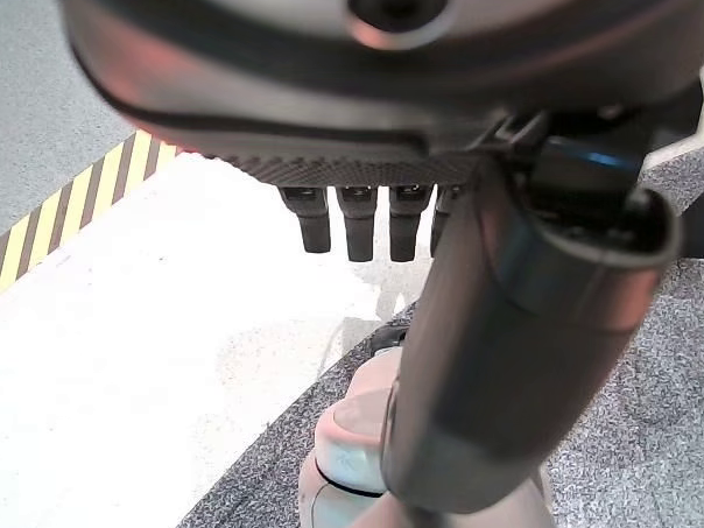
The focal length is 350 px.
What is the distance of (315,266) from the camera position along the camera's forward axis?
50.4 centimetres

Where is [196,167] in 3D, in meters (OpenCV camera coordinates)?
(-0.233, -0.145, 0.549)

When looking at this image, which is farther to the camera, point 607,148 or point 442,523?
point 442,523

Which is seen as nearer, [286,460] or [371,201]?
[371,201]

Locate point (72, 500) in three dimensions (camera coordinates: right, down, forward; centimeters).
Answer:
(-36.9, 31.3, 46.4)

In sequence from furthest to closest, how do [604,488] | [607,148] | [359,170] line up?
[604,488] → [359,170] → [607,148]

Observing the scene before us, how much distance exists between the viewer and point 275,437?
459 mm

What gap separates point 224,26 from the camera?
4.6 cm

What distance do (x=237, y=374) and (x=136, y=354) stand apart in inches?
5.66

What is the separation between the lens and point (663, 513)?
399 mm

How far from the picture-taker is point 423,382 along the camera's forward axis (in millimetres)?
73

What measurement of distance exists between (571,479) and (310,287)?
420 millimetres

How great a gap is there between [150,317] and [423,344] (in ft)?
1.736

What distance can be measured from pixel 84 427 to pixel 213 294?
244mm

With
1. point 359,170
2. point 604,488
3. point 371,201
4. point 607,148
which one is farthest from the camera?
point 604,488

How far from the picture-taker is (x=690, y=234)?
0.412 metres

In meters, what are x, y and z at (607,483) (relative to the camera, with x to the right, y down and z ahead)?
(0.323, 0.277, 0.410)

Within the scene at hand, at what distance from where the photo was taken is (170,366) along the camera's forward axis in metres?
0.491

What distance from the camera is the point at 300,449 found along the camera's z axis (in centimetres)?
45.4

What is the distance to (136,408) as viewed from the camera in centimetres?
48.2

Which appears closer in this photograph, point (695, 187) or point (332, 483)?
point (332, 483)

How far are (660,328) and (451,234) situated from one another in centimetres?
55.1

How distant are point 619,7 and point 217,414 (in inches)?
21.08
